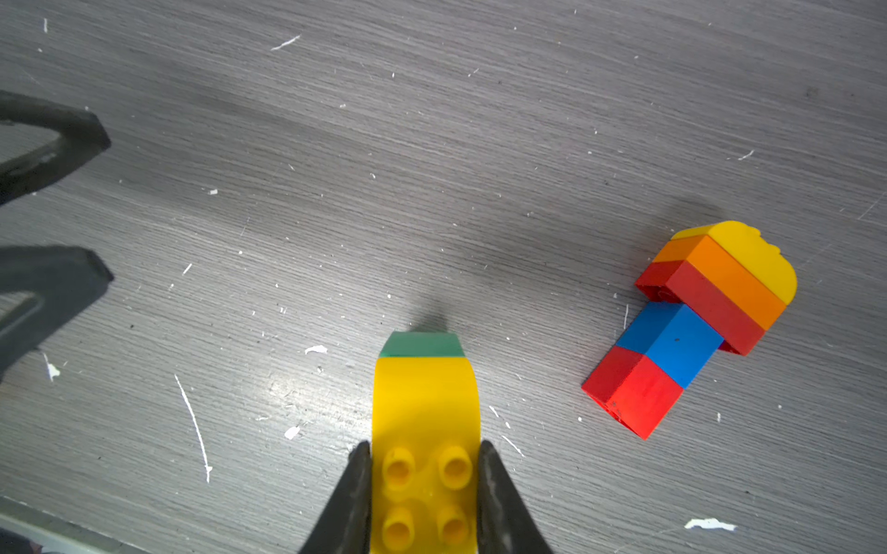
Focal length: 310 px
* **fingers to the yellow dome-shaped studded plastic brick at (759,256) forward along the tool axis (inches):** 4.2
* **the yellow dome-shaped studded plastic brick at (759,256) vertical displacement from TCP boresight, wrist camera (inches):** 0.7 up
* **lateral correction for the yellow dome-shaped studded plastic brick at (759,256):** right
